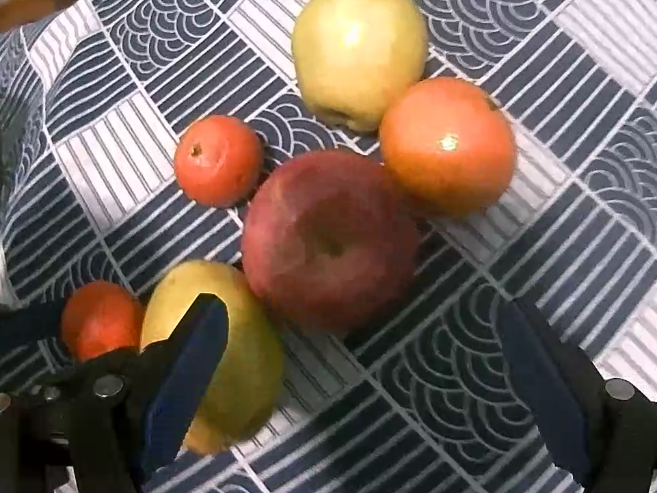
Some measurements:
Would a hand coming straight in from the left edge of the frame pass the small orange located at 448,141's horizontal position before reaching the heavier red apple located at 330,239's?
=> no
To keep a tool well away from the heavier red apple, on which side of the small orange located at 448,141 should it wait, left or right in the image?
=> right
